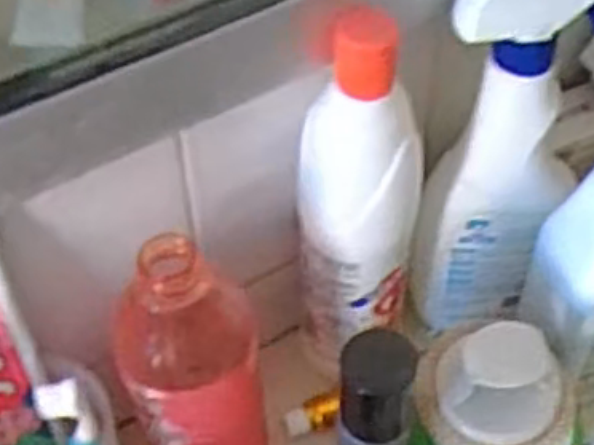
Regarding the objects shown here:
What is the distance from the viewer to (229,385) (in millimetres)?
455

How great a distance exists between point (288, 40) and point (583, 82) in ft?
0.77

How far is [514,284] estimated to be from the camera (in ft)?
1.82

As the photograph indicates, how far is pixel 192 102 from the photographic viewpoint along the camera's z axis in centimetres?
40.5

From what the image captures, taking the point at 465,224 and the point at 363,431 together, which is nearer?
the point at 363,431

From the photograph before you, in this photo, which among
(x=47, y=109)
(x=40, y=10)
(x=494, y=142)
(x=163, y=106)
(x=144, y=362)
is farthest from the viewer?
(x=40, y=10)

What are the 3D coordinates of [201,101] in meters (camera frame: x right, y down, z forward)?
(-0.039, -0.049, 0.408)

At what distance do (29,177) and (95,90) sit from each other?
0.04 metres

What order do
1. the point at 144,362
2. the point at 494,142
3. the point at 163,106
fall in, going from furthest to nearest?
the point at 494,142 → the point at 144,362 → the point at 163,106

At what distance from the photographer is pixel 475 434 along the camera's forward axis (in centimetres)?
47.2

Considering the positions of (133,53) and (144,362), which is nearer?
(133,53)

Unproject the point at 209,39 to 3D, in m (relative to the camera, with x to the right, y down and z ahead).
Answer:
(-0.034, -0.071, 0.390)

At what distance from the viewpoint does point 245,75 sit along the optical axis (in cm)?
41.0

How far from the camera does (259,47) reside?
0.40 meters

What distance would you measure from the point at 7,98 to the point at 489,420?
0.27 m

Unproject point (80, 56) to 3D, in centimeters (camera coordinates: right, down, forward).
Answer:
(-7.8, -6.0, 36.4)

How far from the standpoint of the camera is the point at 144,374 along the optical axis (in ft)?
1.45

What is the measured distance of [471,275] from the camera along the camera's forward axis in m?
0.56

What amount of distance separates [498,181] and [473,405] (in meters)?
0.12

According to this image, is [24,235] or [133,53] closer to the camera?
[133,53]

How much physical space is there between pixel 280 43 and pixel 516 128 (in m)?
0.14

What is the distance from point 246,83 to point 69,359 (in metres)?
0.17

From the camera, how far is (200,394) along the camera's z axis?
45.1cm
